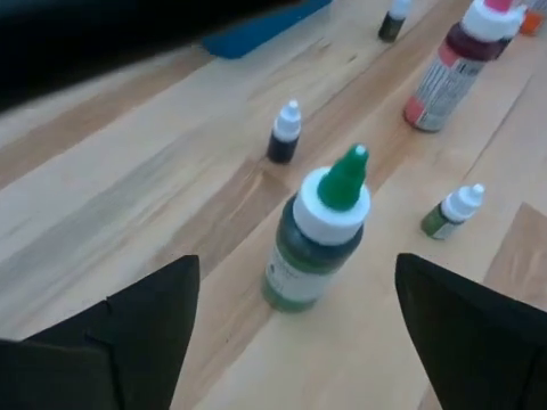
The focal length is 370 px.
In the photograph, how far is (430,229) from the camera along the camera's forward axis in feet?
0.828

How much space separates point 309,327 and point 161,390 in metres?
0.146

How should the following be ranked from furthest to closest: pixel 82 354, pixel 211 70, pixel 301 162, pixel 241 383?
pixel 211 70 > pixel 301 162 > pixel 241 383 > pixel 82 354

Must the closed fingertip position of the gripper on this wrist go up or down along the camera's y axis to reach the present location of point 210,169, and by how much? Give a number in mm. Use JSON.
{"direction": "up", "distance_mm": 46}

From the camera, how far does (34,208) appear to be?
22.6 centimetres

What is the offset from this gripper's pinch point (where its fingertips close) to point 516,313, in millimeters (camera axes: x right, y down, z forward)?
(37, 0, -41)

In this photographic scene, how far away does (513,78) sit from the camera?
37.1cm

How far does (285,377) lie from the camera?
0.650ft

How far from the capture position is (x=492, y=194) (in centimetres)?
28.7

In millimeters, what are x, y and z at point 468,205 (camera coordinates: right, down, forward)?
(117, 0, 222)

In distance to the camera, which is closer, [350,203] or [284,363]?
[350,203]

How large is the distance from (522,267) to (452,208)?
78 millimetres

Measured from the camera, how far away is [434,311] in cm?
8.5

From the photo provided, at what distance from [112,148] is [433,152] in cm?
24.7

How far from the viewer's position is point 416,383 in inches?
8.15

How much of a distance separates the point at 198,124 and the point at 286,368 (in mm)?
182

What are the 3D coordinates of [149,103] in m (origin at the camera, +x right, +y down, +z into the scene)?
(-0.096, -0.079, 0.285)

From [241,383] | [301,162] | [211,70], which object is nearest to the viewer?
[241,383]

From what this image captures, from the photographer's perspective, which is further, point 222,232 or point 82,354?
point 222,232

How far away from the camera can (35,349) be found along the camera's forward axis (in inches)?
1.72

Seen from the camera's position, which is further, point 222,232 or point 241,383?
point 222,232

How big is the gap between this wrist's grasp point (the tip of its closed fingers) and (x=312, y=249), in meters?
0.040

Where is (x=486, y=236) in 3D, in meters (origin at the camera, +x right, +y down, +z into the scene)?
(0.152, 0.022, 0.265)

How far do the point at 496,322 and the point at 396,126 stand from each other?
266 mm

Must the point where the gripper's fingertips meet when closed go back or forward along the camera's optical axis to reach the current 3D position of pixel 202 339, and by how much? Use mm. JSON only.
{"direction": "forward", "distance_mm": 92}

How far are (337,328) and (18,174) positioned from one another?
0.738ft

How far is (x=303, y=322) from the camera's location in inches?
8.47
